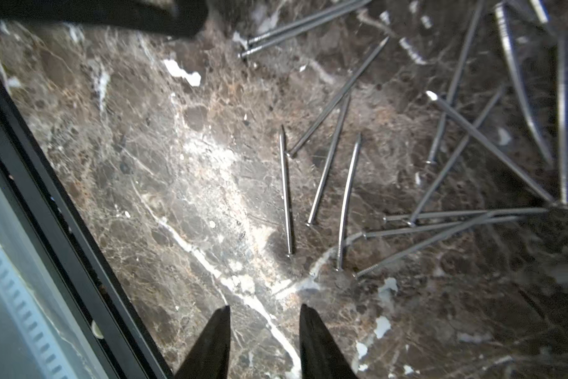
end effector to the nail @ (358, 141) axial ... 5.4 centimeters
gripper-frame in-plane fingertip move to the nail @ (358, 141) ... Right by 5.2 centimeters / up by 6.0 centimeters
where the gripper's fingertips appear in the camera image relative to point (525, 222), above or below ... Below
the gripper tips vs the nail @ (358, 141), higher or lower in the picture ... Lower
